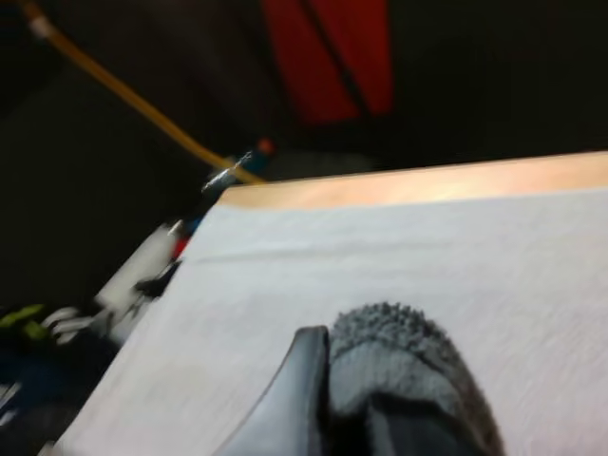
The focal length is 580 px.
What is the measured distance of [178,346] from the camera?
2.437 feet

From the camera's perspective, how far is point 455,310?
0.57 m

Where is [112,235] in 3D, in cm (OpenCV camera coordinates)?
(-42.4, -0.4, 124.2)

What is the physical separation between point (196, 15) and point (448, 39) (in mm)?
609

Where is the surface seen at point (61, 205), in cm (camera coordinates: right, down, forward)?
(-49.8, -6.2, 116.2)

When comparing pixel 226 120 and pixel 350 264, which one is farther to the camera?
pixel 226 120

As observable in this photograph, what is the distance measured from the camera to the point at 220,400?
644mm

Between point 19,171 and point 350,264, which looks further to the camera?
point 19,171

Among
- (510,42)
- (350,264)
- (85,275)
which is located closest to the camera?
(350,264)

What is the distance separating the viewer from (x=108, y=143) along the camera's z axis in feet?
3.99

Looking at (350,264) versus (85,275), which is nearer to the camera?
(350,264)

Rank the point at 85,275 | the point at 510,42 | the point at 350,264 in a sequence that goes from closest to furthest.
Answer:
1. the point at 350,264
2. the point at 510,42
3. the point at 85,275

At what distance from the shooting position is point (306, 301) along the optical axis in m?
0.69

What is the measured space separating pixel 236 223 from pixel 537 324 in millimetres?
483

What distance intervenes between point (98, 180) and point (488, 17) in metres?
0.81

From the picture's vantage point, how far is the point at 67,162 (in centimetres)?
116.4

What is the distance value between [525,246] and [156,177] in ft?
3.03

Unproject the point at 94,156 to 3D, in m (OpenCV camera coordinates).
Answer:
(-0.445, -0.166, 1.199)

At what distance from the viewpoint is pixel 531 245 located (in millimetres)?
584

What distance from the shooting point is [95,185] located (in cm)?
120.6

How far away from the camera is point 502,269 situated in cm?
58.1

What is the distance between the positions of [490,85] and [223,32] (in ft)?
2.17

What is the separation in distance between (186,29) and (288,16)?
0.25 m
